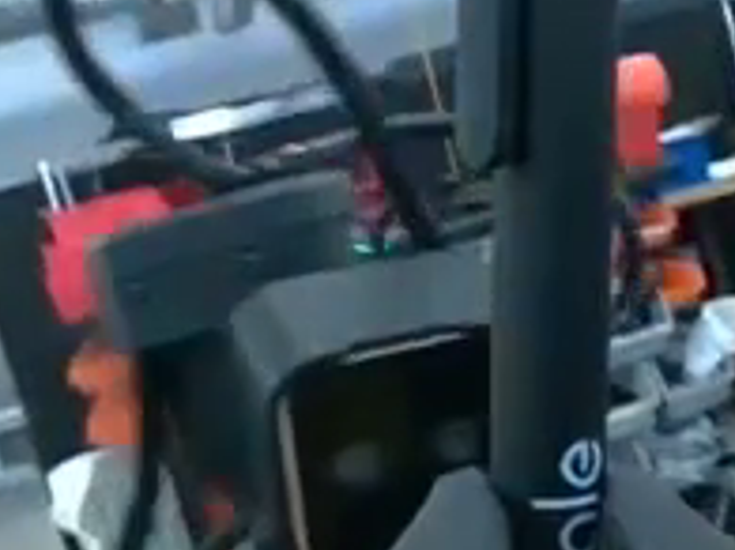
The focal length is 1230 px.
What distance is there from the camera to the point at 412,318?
0.216 m

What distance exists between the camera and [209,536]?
26.1 centimetres

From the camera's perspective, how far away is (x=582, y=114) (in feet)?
0.288

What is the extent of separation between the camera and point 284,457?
213 millimetres

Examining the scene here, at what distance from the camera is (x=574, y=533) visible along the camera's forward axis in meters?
0.092

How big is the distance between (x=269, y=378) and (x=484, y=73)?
0.428 feet

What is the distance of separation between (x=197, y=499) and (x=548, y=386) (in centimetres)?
18.3

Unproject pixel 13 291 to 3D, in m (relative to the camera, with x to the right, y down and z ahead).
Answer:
(-0.953, 0.049, 3.344)

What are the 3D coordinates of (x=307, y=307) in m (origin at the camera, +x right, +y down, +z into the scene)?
(-0.011, 0.006, 0.225)

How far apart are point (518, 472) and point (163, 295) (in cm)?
18.4

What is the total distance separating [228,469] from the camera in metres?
0.257

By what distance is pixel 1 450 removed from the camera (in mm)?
4826

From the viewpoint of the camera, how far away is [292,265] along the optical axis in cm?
26.9

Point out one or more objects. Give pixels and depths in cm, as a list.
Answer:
- black pen [537, 84]: 8.7 cm
